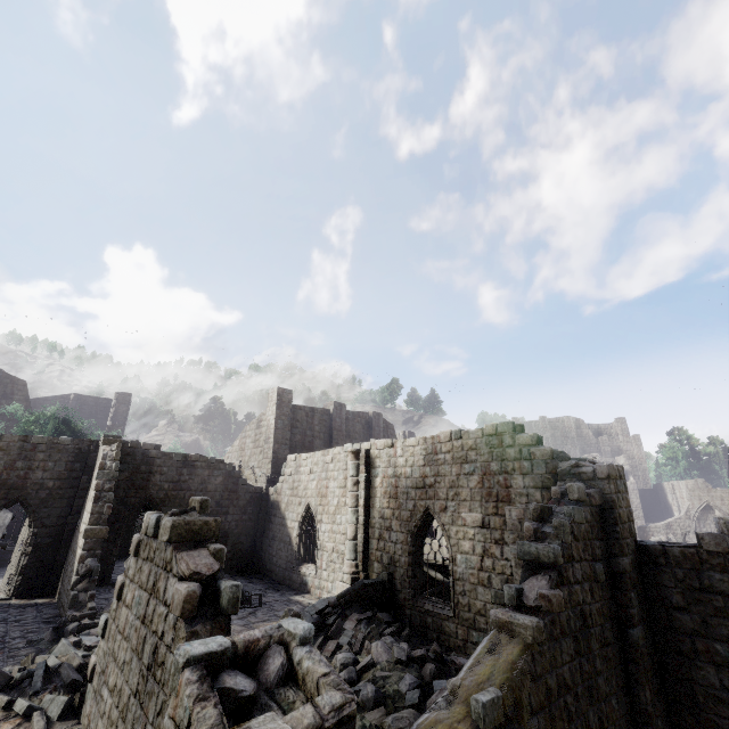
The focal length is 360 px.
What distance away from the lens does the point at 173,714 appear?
3.46 meters

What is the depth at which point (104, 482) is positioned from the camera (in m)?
14.9

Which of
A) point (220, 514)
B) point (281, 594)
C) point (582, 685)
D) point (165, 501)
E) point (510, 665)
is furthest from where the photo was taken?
point (220, 514)

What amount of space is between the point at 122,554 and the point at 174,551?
2694cm

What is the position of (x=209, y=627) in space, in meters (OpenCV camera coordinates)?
(-2.04, 3.45, 4.79)

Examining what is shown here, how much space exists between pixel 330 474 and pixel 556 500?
469 inches

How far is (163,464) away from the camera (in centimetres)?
2052

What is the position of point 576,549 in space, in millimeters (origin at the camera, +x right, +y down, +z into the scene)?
(4740, 4130, 8133)

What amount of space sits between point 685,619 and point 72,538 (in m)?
22.7

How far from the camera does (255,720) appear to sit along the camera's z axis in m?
3.21

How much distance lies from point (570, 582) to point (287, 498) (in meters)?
16.9

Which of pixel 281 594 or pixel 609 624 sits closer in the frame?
pixel 609 624

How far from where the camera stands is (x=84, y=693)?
7582 mm

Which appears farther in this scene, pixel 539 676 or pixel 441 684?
pixel 441 684

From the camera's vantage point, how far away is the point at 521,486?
11391 mm

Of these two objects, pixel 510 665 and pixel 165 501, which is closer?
pixel 510 665

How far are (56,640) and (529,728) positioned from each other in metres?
13.4

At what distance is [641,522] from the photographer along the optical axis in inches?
2083

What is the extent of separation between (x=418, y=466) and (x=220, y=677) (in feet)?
38.2

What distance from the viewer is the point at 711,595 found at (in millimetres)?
8578

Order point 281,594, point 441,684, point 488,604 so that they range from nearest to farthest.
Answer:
point 441,684 < point 488,604 < point 281,594

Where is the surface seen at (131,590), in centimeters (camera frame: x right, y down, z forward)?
(-434, 421, 679)

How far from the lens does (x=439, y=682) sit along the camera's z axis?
8281 mm
